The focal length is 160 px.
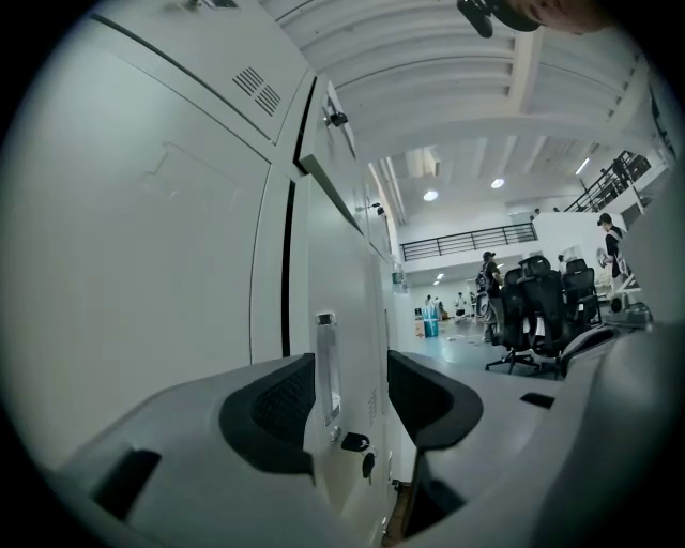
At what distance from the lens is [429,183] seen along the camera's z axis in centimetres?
446.0

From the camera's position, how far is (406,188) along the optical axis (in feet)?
15.858

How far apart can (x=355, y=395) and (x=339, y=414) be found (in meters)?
0.058

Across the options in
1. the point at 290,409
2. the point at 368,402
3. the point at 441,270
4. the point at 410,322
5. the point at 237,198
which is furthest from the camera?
the point at 441,270

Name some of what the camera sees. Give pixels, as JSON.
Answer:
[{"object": "vertical metal handle", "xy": [328, 364]}, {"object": "lock", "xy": [335, 434]}]

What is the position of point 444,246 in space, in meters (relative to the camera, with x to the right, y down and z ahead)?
(3.527, -1.008, 5.335)

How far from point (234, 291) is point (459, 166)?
5.703 m

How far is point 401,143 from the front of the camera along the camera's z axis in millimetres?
1224

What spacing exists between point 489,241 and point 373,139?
572.1cm

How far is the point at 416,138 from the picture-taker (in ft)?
3.778

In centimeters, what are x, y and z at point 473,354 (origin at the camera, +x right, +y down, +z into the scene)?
(193.5, 123.9, 196.6)

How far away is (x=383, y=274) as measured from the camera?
1.697 feet

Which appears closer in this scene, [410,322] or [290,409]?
[290,409]

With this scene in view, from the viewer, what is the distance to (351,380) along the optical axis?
0.193 metres

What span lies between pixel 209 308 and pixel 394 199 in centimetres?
592.5

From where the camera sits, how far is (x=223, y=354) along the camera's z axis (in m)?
0.078

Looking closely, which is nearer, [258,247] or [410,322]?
[258,247]

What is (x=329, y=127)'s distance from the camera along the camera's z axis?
9.39 inches
